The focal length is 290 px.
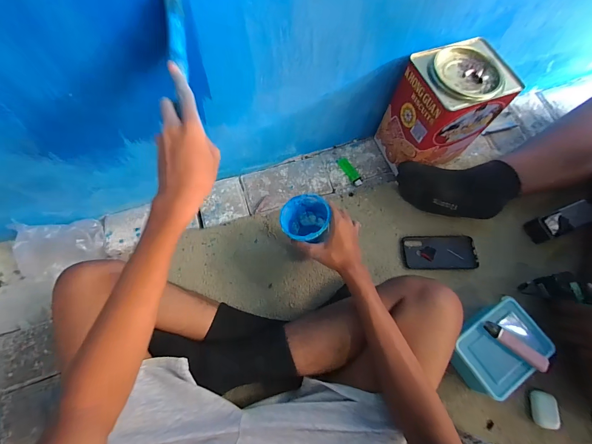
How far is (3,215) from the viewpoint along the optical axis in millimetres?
605

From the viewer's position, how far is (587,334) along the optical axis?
605 mm

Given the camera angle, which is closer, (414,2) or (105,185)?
(414,2)

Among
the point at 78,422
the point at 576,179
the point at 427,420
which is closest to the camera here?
the point at 78,422

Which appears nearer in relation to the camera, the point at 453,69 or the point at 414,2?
the point at 414,2

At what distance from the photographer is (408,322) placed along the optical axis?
476 millimetres

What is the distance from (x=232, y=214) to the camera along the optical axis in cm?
69.8

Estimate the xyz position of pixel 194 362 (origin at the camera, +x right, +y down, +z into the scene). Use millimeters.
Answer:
(-182, 251, 525)

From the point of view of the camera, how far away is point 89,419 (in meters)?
0.286

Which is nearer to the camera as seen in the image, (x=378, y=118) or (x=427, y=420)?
(x=427, y=420)

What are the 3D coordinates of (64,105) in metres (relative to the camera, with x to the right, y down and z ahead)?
(-0.350, -0.176, 0.444)

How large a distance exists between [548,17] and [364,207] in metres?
0.566

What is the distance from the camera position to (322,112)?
2.128 feet

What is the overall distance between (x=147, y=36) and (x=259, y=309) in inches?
19.67

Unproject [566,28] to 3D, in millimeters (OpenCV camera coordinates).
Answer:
(619, -443, 672)

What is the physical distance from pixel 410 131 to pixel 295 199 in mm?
287

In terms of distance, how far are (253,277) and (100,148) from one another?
0.384 meters

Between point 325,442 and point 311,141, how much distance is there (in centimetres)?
60.3

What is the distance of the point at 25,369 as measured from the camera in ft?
1.905

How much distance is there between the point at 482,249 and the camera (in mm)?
661

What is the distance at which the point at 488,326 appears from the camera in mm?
539

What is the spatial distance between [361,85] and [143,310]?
22.12 inches

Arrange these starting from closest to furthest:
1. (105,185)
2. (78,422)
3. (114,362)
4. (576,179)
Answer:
(78,422) → (114,362) → (105,185) → (576,179)
